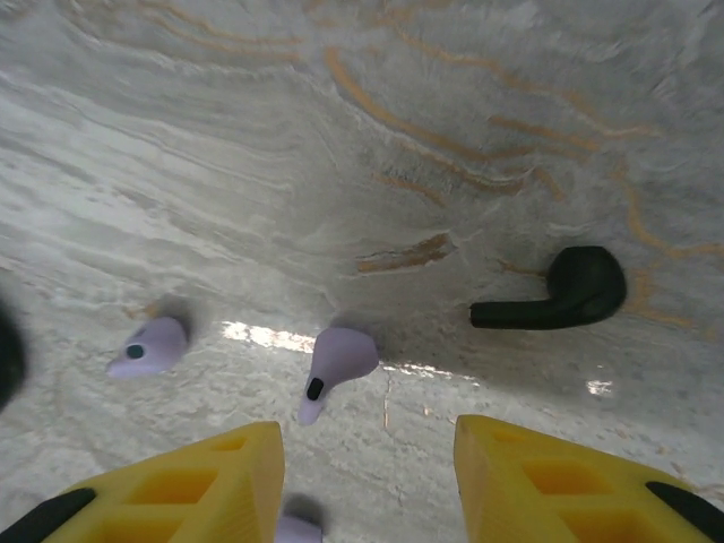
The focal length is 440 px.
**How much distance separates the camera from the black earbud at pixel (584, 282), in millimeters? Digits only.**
90

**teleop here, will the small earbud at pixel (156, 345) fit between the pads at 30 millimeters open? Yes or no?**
yes

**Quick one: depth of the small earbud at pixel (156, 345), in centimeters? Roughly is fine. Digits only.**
12

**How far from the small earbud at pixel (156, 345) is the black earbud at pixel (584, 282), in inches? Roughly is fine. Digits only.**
4

